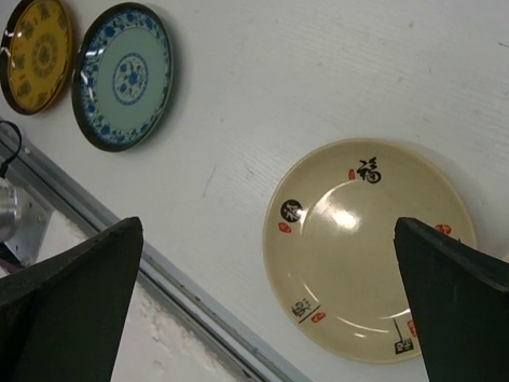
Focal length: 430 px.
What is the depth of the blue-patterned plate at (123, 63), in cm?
43.3
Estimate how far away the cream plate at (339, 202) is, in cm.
30.1
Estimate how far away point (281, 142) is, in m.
0.34
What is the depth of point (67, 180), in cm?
48.2
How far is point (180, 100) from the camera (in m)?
0.40
